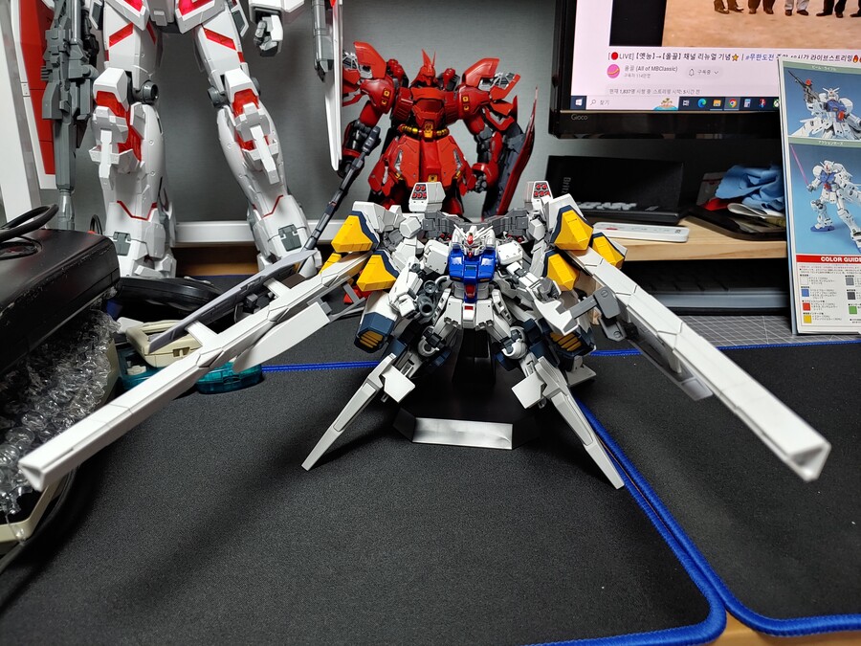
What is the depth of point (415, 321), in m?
0.285
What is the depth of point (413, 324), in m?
0.285
